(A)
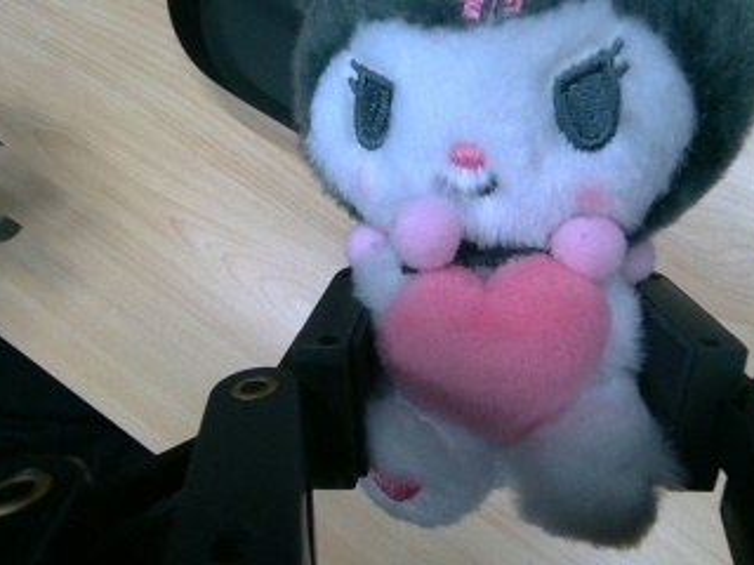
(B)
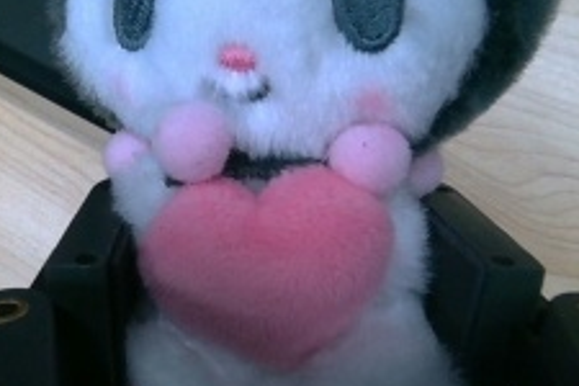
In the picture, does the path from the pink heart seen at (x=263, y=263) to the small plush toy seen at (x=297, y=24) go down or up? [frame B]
up
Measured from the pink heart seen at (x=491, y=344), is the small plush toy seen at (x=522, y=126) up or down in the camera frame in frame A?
up
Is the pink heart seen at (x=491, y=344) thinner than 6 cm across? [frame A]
yes
